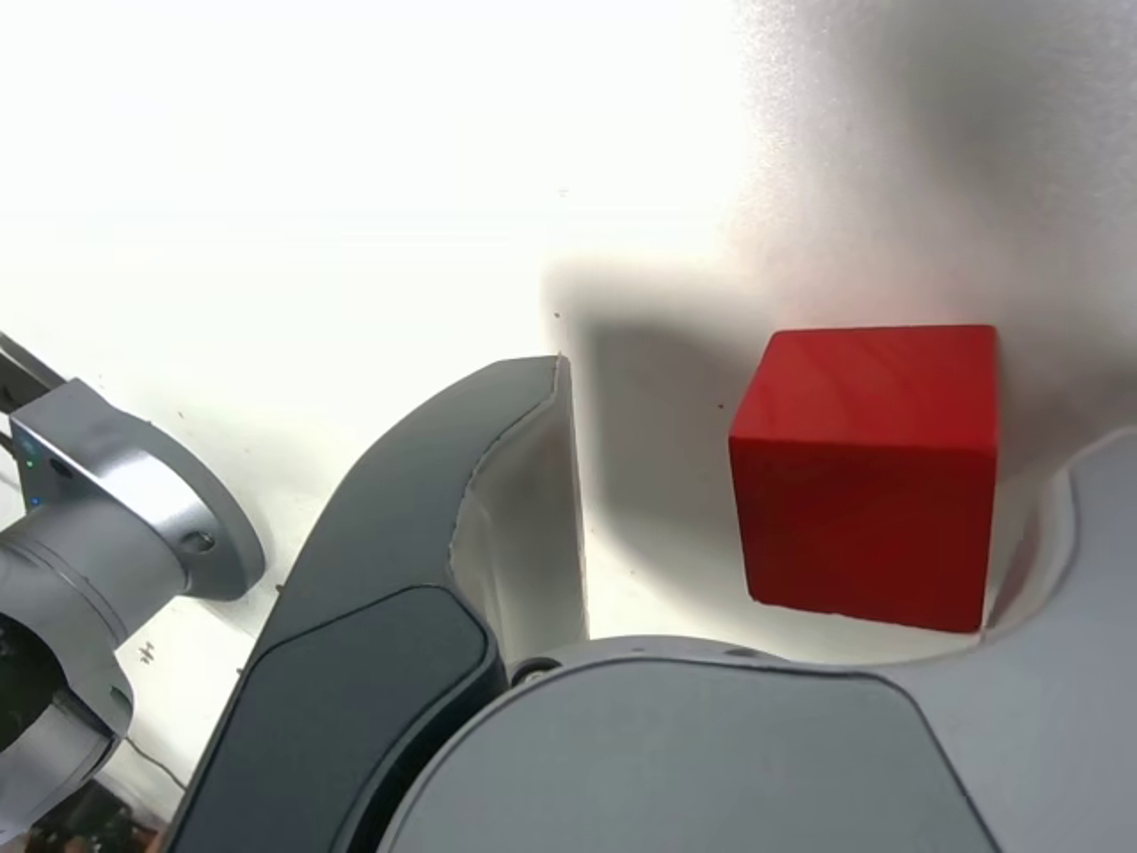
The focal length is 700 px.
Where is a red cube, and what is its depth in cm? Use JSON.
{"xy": [866, 427], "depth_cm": 11.2}
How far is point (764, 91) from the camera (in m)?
0.121
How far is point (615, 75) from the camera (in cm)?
13.0
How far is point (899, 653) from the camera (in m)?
0.182
